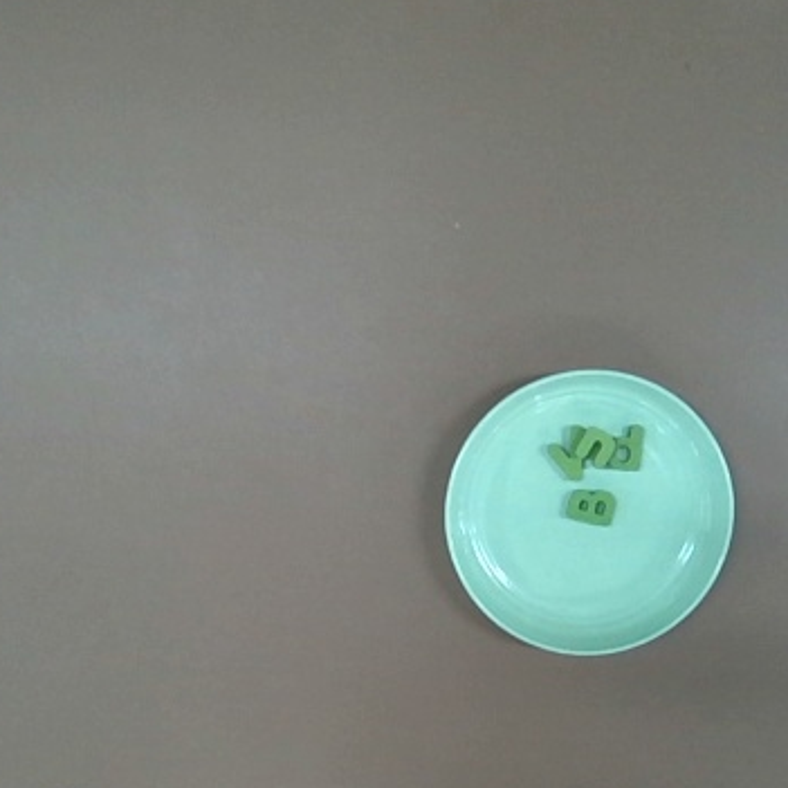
how wide would u say the green plate is
In millimetres, please. Answer: Something like 200 mm.
